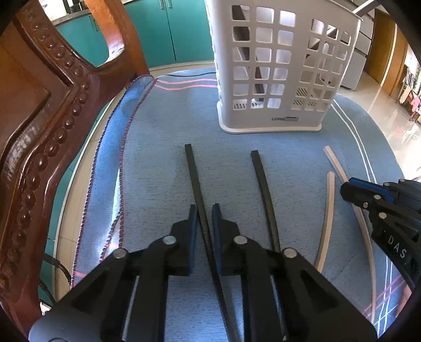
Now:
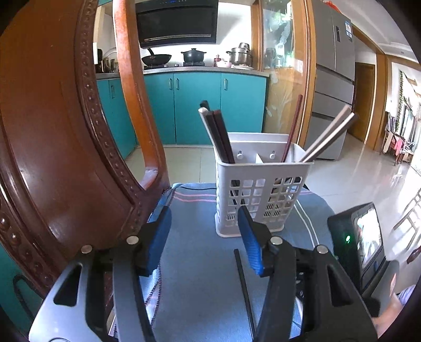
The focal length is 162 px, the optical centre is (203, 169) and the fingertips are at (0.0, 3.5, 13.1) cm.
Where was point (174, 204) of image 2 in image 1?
[154, 92]
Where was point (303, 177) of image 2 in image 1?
[352, 37]
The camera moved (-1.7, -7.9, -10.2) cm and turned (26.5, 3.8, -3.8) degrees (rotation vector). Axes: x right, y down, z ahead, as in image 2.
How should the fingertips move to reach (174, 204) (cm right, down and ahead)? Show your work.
Same point in image 1: (154, 92)
Lens distortion: too large to triangulate
Depth ≈ 31.5 cm
Right of the camera ≈ -5.8 cm
Down from the camera ≈ 6.9 cm
From the fingertips = (right, down, depth) - fingertips = (-5.8, 6.9, 31.5) - (0.0, 3.5, 13.1) = (-5.8, 3.4, 18.4) cm
Between the fingers? no
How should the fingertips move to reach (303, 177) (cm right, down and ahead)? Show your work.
Same point in image 1: (352, 37)
Lens distortion: too large to triangulate
Depth ≈ 21.0 cm
Right of the camera ≈ 15.0 cm
Down from the camera ≈ 1.1 cm
From the fingertips = (right, down, depth) - fingertips = (15.0, 1.1, 21.0) - (0.0, 3.5, 13.1) = (15.0, -2.4, 7.9) cm
Between the fingers? no
